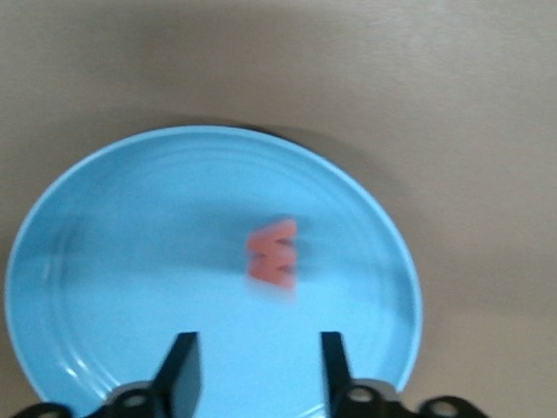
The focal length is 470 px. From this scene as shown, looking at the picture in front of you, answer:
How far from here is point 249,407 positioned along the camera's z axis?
26.5 centimetres

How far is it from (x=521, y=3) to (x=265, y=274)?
6.60 inches

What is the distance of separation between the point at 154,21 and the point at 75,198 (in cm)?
8.7

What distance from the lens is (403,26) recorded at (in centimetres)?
19.8

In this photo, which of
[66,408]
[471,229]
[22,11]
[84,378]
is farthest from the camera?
[84,378]

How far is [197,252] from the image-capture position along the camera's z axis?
0.771ft

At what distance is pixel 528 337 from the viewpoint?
0.819 feet

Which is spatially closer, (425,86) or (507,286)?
(425,86)

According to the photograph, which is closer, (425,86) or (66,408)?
(66,408)

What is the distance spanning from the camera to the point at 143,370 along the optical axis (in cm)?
25.9

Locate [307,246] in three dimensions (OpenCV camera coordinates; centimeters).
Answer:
(1.4, 1.8, 23.1)

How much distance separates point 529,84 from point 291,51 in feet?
0.35

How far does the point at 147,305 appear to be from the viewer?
0.25m

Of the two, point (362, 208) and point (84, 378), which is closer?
point (362, 208)

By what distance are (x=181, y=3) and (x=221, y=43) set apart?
0.93 inches

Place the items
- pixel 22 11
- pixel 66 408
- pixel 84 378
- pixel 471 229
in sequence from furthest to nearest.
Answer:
pixel 84 378
pixel 471 229
pixel 22 11
pixel 66 408

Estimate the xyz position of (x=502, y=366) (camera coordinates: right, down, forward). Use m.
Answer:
(0.123, 0.086, 0.256)

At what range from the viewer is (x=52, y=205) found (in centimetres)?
21.1

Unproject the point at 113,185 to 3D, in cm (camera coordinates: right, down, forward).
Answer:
(-7.6, -1.1, 21.8)

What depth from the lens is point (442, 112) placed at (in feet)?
0.69

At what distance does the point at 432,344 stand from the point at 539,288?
0.204 ft

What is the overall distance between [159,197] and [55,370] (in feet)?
0.36

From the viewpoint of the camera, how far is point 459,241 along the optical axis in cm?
23.2
